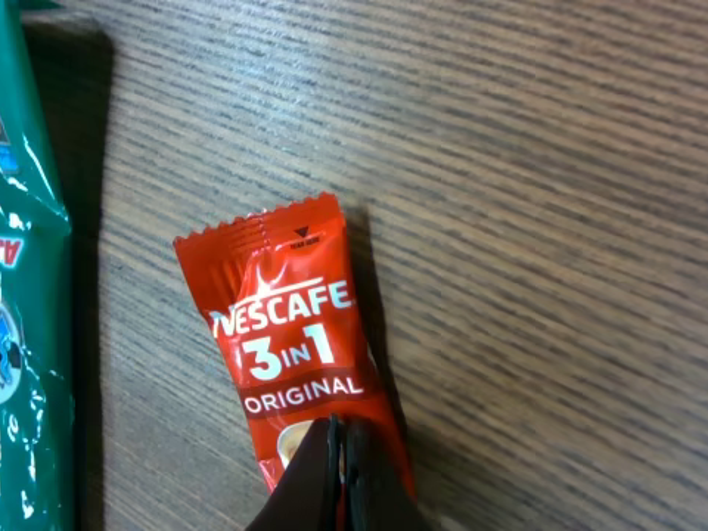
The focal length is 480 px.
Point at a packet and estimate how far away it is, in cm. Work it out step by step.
Position in the image: (266, 264)
Opposite edges: (234, 381), (366, 344)
Size in pixels = sqrt((366 - 234)^2 + (381 - 344)^2) = 137 px
Real size: about 2.8 cm
Depth = focal length * real size / size in pixels = 480 * 2.8 / 137 = 9.8 cm
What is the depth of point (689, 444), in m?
0.080
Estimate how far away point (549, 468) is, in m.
0.088
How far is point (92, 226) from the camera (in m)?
0.120
